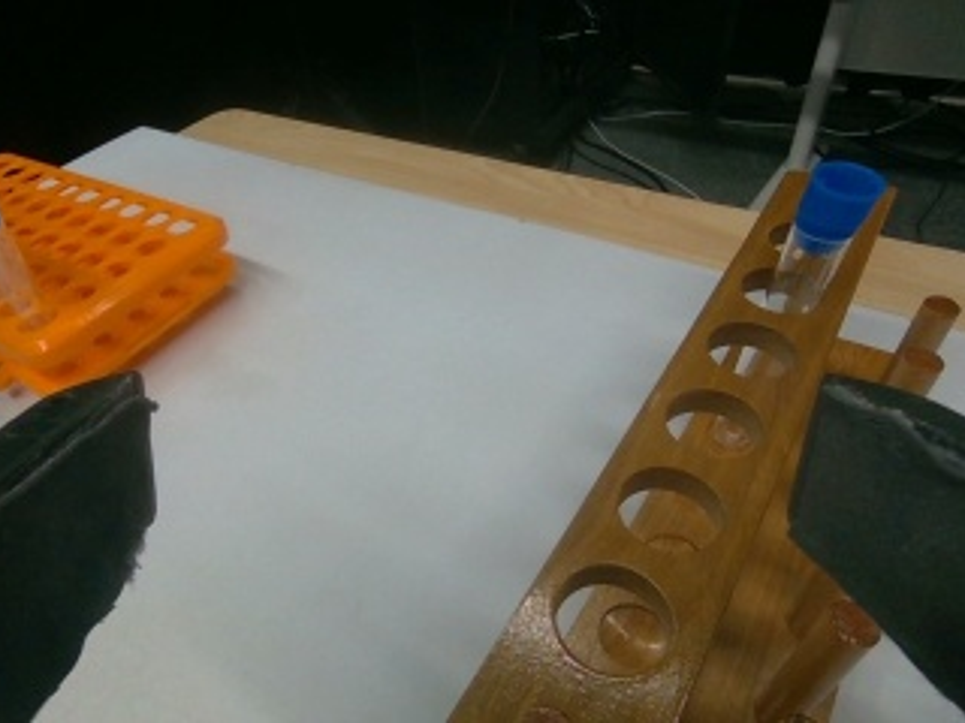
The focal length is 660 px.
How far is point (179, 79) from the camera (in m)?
1.375
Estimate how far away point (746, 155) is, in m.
1.645
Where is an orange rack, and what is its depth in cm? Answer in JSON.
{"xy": [131, 263], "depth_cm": 33.2}
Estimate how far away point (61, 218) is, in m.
0.381
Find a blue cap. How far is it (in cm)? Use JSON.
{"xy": [845, 188], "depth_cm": 16.1}
